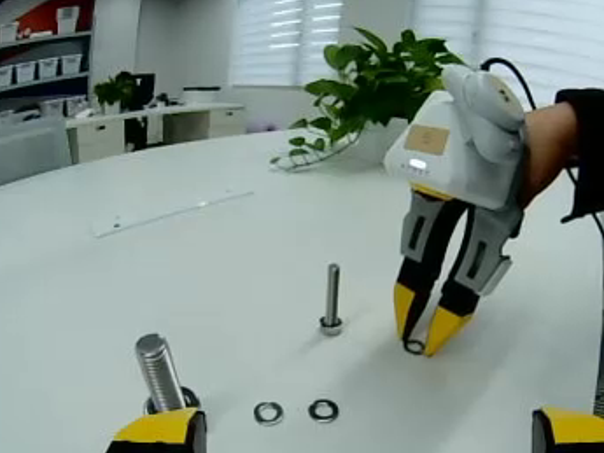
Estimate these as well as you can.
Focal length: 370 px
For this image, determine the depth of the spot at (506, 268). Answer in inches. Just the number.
8.9

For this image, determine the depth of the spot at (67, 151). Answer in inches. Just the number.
36.4

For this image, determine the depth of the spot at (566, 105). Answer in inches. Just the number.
8.6

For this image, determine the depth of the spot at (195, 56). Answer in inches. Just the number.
175.1

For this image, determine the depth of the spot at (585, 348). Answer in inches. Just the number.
10.3

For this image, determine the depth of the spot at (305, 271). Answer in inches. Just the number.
15.7

